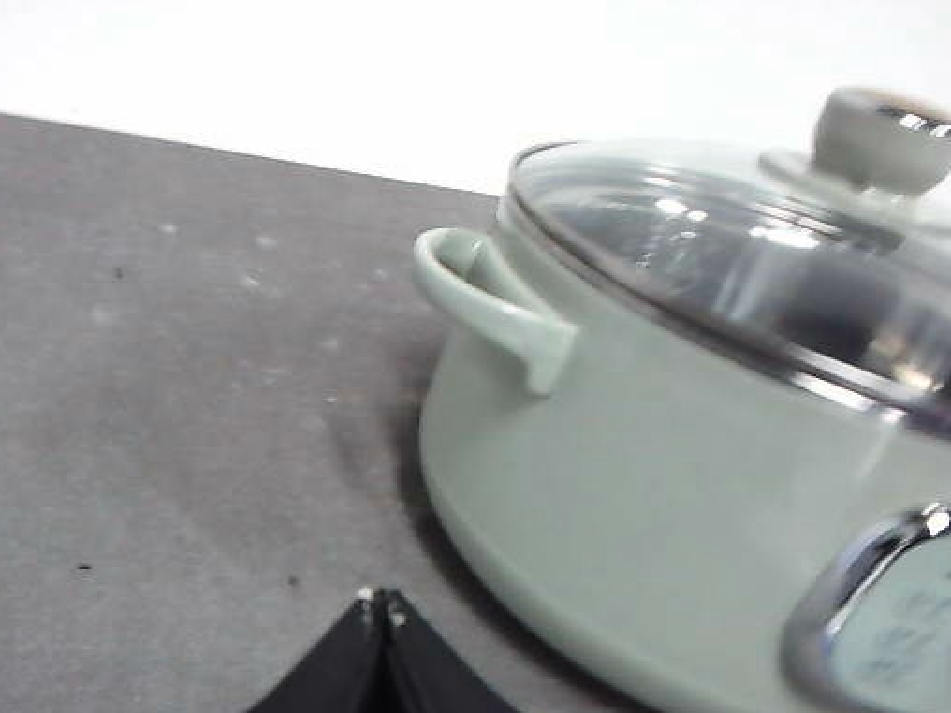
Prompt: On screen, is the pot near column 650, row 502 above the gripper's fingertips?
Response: Yes.

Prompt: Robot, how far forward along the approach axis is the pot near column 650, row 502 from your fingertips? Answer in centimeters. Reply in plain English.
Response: In the pointing direction, the distance still to close between the jaws and the pot near column 650, row 502 is 11.4 centimeters.

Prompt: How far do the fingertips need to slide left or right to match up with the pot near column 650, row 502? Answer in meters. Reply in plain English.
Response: To line the gripper up with the pot near column 650, row 502, it needs to move 0.079 meters to the right.

